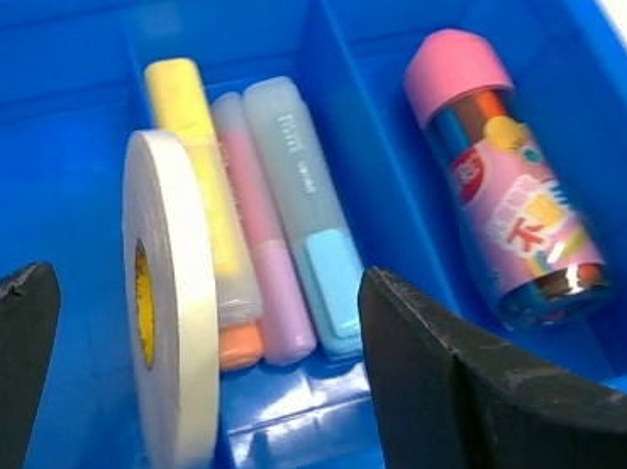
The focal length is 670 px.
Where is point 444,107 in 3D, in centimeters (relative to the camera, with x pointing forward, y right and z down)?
(29.0, 5.5, -5.4)

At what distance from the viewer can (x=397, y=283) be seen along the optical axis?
13.2cm

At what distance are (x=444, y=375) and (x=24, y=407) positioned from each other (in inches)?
3.23

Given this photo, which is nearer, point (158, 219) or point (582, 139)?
point (158, 219)

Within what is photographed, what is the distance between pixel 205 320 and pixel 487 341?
3.24 inches

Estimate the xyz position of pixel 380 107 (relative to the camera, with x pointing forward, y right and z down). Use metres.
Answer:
(0.319, 0.031, -0.060)

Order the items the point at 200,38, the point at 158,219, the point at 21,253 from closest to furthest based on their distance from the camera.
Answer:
1. the point at 158,219
2. the point at 21,253
3. the point at 200,38

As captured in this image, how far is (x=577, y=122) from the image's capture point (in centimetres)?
27.4

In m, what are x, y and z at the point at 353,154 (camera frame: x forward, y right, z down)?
(0.276, 0.016, -0.033)

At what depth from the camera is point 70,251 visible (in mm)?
265

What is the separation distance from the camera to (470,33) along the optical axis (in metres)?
0.30

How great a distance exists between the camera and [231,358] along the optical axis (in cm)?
24.3

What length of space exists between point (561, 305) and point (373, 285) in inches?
5.59

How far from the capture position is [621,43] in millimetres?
256

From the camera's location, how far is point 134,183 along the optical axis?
20.9 cm

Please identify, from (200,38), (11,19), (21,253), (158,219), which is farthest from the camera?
(200,38)

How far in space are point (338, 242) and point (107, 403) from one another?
4.16 inches

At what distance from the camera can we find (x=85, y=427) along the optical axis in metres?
0.24

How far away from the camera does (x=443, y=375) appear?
9.6cm

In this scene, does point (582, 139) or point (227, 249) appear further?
point (582, 139)

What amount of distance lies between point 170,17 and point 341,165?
0.311 ft

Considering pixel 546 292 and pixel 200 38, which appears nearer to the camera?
pixel 546 292

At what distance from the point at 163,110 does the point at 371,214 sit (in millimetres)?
93
